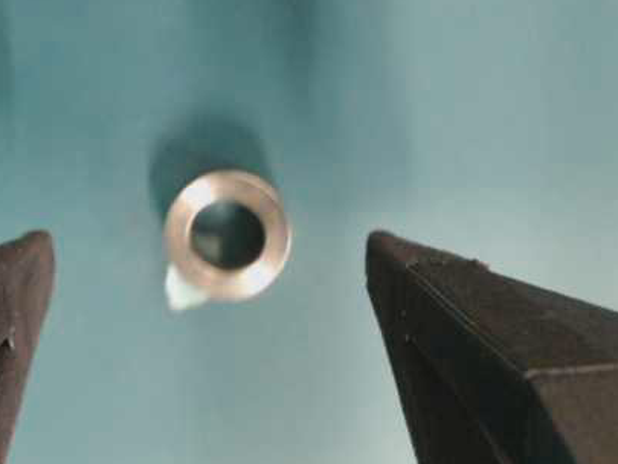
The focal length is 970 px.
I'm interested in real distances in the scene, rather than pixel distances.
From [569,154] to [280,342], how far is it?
0.067 m

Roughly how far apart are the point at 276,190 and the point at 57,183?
0.043m

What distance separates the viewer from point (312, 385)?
0.197m

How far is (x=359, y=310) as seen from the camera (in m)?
0.194

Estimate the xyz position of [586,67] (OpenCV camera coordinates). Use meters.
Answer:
(0.053, -0.031, 0.187)

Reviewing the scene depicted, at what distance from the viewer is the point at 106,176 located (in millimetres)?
185

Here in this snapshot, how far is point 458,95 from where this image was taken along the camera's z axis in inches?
7.35

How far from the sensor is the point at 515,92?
187 mm

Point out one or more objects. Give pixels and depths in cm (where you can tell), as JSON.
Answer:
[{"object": "pale tape scrap", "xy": [180, 289], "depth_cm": 19.1}, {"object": "small silvery metal ring washer", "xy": [226, 235]}]

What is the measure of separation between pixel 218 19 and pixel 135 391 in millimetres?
76

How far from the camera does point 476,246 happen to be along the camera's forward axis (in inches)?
7.61

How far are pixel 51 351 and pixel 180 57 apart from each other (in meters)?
0.065

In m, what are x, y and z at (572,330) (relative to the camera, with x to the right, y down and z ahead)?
(0.027, 0.010, 0.103)

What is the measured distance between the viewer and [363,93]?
0.607 ft

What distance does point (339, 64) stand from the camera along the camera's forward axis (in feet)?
0.602
